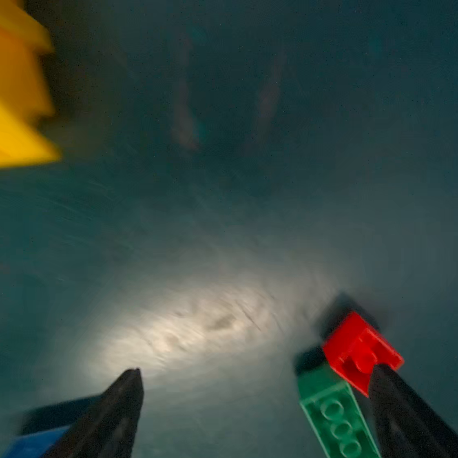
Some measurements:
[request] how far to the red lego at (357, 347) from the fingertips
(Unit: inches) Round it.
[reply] 4 inches in a straight line.
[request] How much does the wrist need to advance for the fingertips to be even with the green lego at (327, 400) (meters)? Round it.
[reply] 0.05 meters or so.
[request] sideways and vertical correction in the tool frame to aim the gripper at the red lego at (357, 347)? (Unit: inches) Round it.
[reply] To center the red lego at (357, 347) on the tool axis, the gripper moves 3 inches right and 2 inches down.
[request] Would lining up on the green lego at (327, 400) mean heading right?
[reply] Yep
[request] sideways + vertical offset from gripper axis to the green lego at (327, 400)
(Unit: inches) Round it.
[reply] The gripper should go 2 inches right and 3 inches down.
